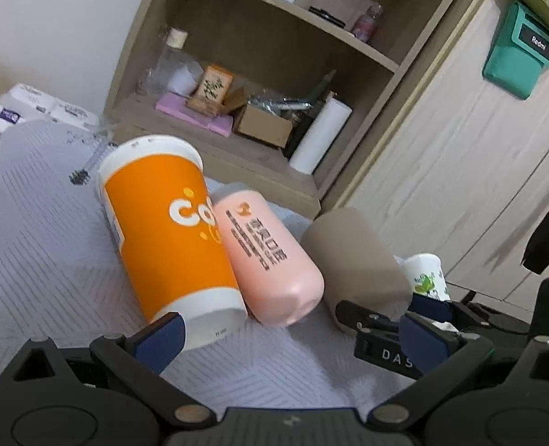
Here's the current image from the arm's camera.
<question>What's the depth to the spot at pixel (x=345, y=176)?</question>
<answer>666 mm.</answer>
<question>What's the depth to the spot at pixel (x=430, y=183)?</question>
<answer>626 mm.</answer>
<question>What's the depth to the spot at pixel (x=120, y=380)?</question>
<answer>70 mm.</answer>
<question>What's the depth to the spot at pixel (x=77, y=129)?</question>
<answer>324 mm.</answer>
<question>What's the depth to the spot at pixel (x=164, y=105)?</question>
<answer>654 mm.</answer>
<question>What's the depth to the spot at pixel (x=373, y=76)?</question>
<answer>619 mm.</answer>
